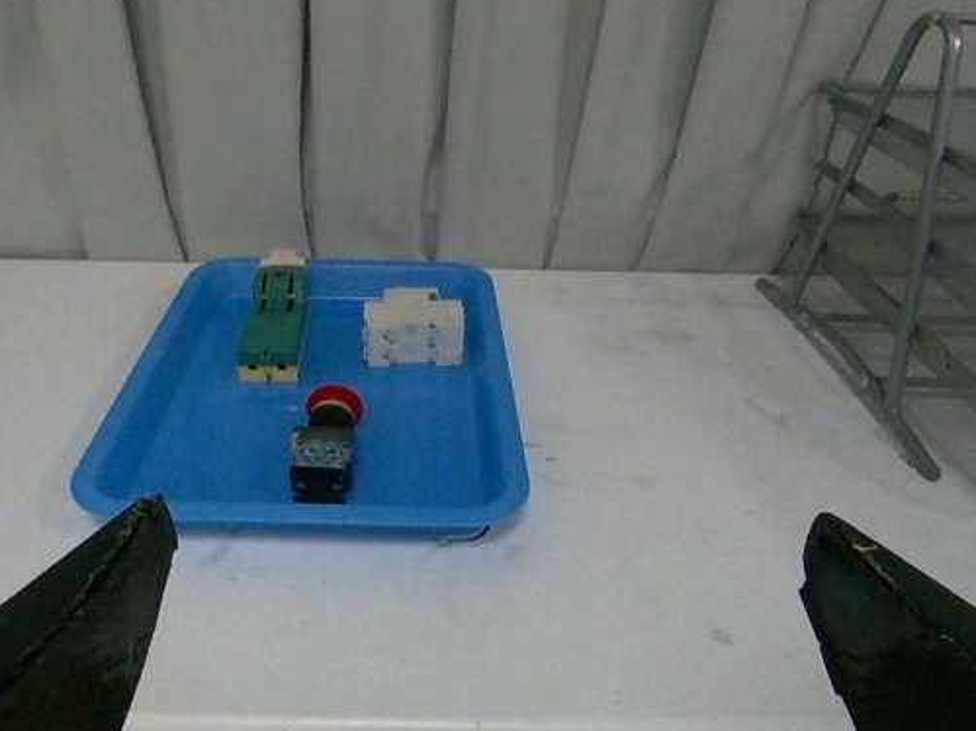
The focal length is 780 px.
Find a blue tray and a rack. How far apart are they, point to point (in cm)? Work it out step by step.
Blue tray: at (194, 436), depth ≈ 53.6 cm
Rack: at (916, 237), depth ≈ 50.6 cm
Gap across the image ≈ 49.7 cm
Depth gap = 53.6 - 50.6 = 3.0 cm
Total distance = √(gap across the image² + depth gap²) = √(49.7² + 3.0²) = 49.8 cm
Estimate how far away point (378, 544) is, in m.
0.455
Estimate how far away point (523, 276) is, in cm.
75.7
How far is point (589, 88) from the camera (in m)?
0.652
